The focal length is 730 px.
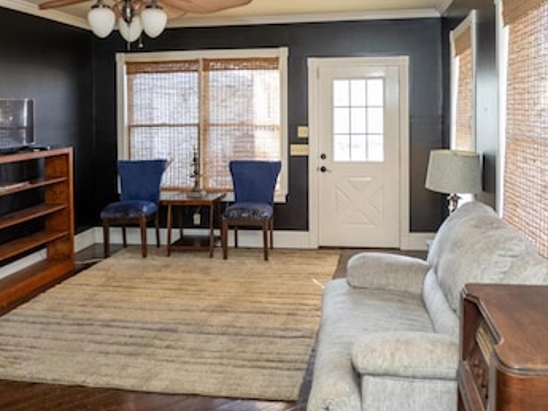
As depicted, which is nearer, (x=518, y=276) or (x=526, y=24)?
(x=518, y=276)

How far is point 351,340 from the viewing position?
315cm

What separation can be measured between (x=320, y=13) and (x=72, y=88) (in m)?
2.69

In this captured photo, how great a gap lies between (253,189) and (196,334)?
3010mm

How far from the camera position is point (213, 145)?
26.2ft

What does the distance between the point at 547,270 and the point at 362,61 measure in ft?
17.3

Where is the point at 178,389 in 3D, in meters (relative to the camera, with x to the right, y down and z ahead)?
(-0.49, 0.95, 3.69)

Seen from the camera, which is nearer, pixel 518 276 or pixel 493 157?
pixel 518 276

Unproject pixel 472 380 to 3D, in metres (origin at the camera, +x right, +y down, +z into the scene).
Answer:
(0.59, 0.52, 2.16)

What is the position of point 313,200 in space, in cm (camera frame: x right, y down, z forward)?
(43, -5, 787)

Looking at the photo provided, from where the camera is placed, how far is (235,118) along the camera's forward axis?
7.93 meters

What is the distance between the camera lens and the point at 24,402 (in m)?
3.55

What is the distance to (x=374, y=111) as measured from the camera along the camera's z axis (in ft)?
25.5

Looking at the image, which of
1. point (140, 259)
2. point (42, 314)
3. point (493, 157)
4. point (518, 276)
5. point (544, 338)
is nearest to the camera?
point (544, 338)

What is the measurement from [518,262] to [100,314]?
10.6 feet

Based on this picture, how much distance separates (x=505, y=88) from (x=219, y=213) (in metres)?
4.59

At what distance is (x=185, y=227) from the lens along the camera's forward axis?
8.24m

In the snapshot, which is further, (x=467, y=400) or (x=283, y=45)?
(x=283, y=45)

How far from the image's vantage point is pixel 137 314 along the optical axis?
16.9 feet

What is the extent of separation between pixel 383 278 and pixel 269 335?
3.04 ft

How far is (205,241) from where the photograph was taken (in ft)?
25.4

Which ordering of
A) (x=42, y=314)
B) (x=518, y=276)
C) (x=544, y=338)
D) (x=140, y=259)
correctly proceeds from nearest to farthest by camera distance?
1. (x=544, y=338)
2. (x=518, y=276)
3. (x=42, y=314)
4. (x=140, y=259)

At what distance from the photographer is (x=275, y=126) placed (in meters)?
7.88
